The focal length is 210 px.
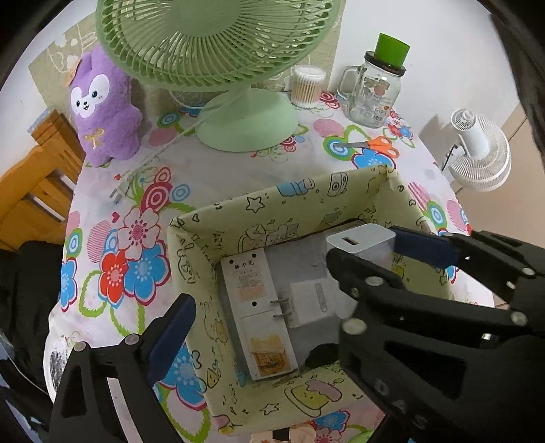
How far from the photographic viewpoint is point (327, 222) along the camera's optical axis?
8.02 inches

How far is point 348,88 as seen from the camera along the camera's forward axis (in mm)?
306

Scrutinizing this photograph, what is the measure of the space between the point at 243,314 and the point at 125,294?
0.155 meters

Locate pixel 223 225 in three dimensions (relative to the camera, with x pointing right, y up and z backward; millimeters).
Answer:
(-37, 9, -149)

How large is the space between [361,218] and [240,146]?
19.3 cm

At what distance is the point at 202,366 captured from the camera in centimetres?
10.1

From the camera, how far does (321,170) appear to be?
27.7cm

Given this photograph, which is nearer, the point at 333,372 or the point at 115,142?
the point at 333,372

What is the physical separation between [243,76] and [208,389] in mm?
261

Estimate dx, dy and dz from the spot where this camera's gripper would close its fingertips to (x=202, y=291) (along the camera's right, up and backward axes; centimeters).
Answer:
(-5.1, -0.4, -0.9)

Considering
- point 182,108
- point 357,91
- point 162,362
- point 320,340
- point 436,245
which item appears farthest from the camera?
point 182,108

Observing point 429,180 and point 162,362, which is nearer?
point 162,362

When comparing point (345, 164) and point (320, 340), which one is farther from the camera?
point (345, 164)

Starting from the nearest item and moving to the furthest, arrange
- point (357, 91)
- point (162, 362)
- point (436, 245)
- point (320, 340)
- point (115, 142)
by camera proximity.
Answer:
point (162, 362), point (436, 245), point (320, 340), point (115, 142), point (357, 91)

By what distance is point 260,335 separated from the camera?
6.66 inches

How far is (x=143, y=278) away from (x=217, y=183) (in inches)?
6.00

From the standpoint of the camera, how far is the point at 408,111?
0.461 m

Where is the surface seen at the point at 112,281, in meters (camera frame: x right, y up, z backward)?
(-0.207, -0.055, -0.204)

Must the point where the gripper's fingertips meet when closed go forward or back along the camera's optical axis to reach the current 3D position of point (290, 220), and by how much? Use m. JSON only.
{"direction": "forward", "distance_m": 0.046}

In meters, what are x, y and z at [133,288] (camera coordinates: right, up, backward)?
(-0.169, -0.060, -0.204)

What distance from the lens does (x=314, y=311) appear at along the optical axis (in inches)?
6.75

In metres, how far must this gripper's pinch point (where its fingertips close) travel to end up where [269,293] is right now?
0.055

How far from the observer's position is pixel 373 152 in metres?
0.301

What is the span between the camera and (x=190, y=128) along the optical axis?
11.30 inches

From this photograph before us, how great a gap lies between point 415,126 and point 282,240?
0.695 meters

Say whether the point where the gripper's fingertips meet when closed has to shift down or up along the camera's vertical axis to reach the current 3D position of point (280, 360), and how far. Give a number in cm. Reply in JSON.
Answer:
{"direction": "down", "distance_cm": 7.2}

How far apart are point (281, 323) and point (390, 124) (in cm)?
43.0
